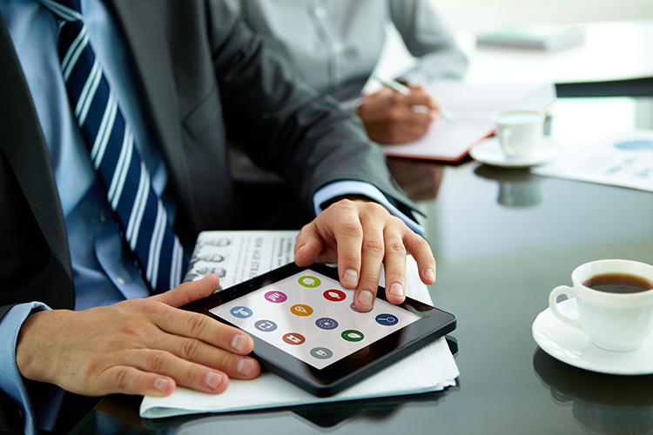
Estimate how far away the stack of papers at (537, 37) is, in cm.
175.6
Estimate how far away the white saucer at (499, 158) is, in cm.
103.6
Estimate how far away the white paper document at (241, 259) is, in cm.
73.4
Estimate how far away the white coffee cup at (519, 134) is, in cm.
100.8
